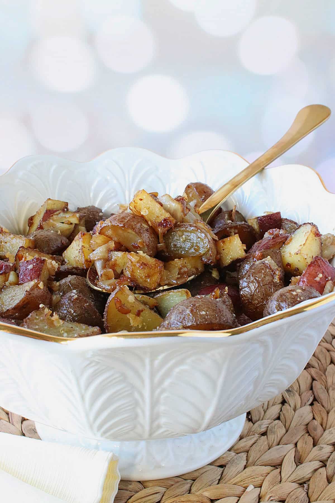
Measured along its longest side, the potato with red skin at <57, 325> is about 1.6 inches.
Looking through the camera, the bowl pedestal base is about 17.2 inches away.
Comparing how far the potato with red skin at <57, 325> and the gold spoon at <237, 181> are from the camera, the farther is the gold spoon.
